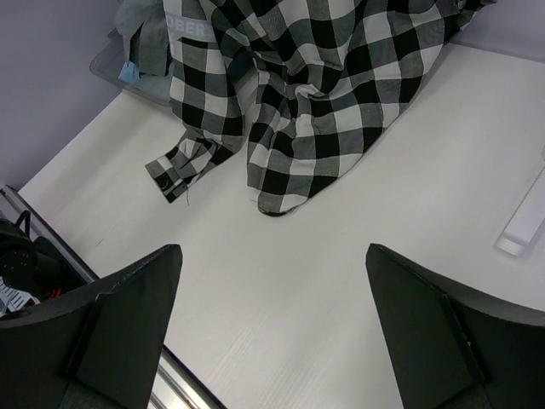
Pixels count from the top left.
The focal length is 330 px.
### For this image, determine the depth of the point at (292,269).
0.478 m

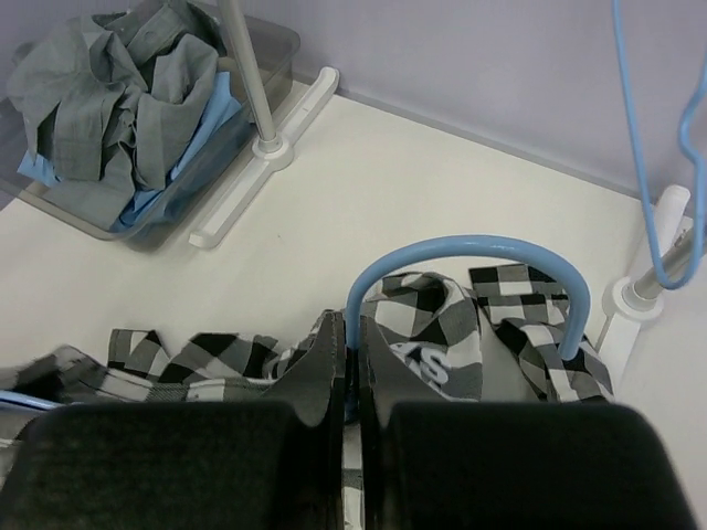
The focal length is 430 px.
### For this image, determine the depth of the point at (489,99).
0.604 m

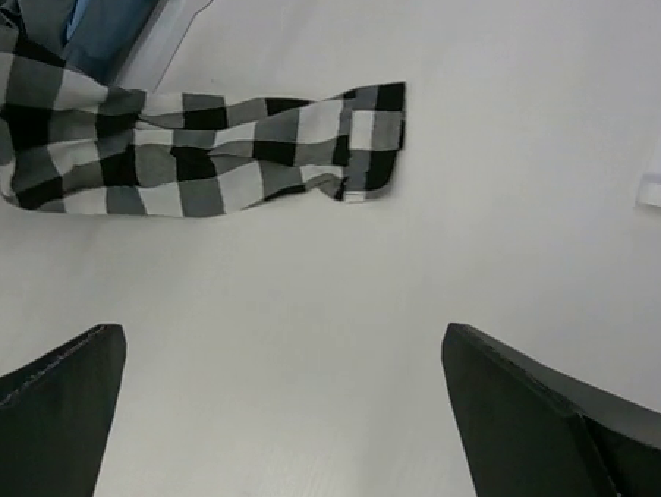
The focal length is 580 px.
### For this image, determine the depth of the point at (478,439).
0.125 m

